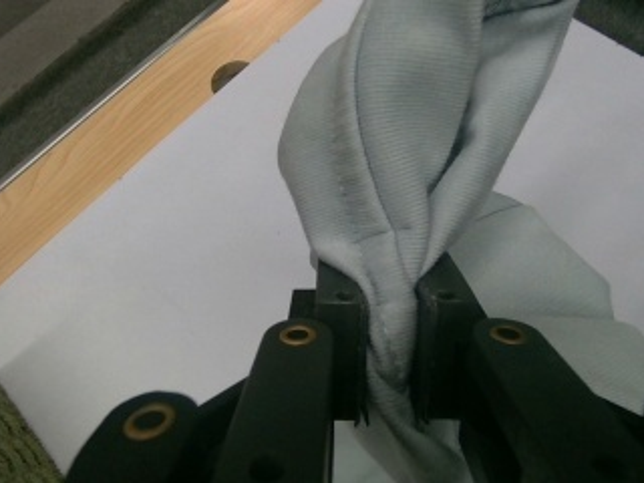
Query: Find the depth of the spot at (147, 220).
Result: That's 37.8 centimetres.
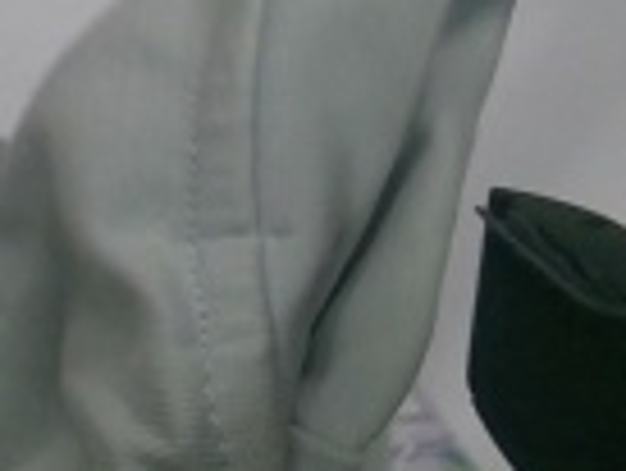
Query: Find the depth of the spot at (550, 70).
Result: That's 31.1 centimetres.
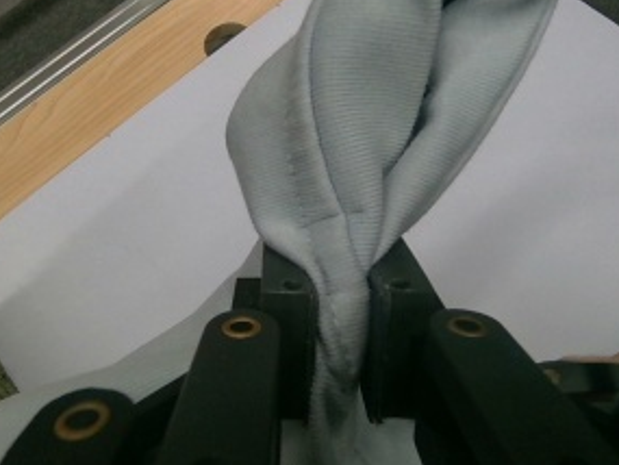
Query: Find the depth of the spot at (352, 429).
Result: That's 9.5 centimetres.
